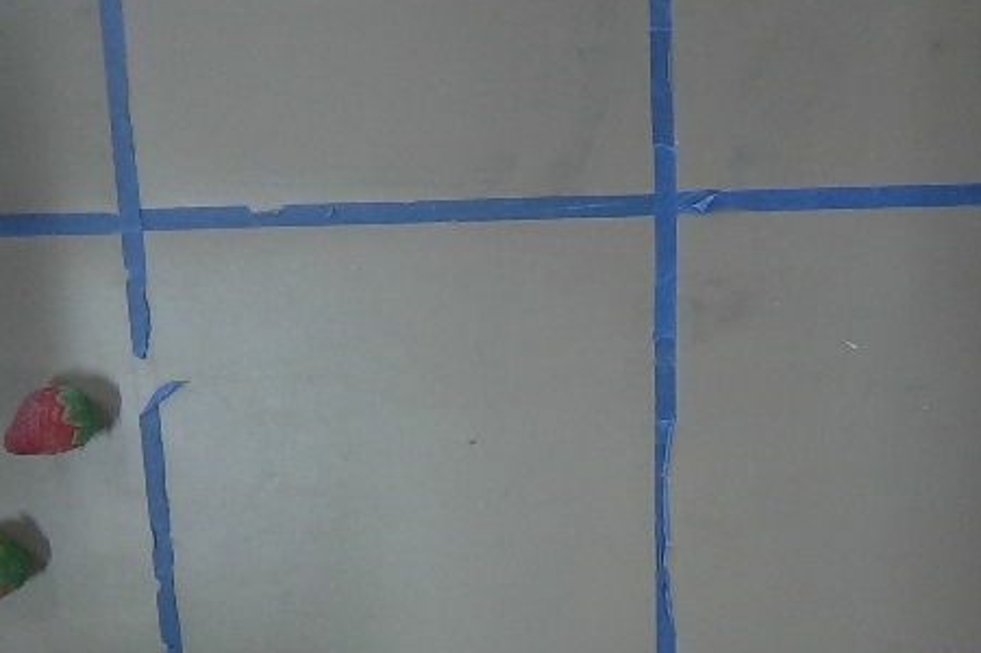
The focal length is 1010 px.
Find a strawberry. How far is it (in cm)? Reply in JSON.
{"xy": [55, 423], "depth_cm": 44.9}
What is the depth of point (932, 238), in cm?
46.8
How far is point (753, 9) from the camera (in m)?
0.45
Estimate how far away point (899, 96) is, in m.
0.46
